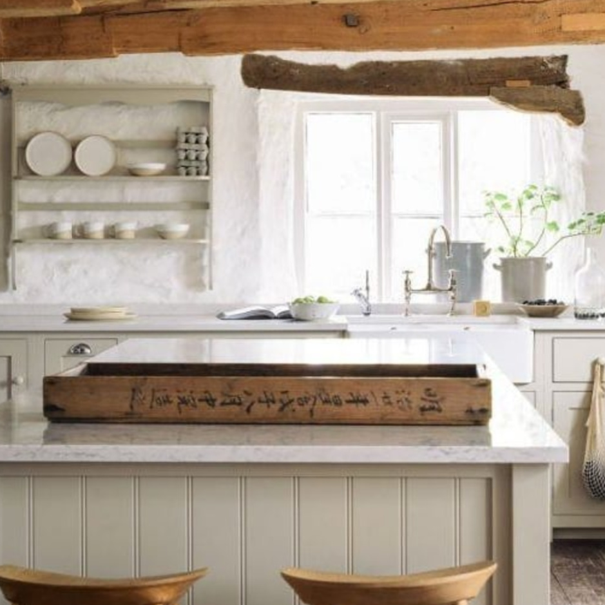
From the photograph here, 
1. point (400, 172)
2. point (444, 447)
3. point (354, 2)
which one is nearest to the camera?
point (444, 447)

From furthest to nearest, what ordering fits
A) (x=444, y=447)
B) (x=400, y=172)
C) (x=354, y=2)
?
(x=400, y=172), (x=354, y=2), (x=444, y=447)

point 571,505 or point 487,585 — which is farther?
point 571,505

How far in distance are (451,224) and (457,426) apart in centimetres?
382

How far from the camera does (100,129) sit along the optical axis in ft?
18.4

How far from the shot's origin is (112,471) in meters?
1.99

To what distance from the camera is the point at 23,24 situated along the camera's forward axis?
5.14 meters

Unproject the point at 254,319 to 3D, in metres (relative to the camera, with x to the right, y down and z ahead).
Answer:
(-0.23, 0.08, 5.19)

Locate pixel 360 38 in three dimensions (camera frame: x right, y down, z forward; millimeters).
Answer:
(278, -1265, 5143)

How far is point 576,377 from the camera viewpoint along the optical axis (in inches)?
195

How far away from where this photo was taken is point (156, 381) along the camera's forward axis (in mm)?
2119

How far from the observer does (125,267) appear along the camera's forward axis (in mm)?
5633

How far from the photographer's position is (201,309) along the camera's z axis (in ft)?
18.5

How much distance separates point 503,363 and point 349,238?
4.34ft

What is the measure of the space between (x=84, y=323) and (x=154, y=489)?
3.19 m

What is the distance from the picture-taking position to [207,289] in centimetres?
563

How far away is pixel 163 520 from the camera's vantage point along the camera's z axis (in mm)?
2009

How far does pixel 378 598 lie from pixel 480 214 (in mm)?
4272

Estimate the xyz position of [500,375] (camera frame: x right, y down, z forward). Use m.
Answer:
(0.53, 0.20, 2.85)

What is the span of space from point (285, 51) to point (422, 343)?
2.91 metres

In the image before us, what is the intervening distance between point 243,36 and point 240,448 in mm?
3535

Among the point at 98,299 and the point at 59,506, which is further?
the point at 98,299

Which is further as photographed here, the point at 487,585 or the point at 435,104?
the point at 435,104
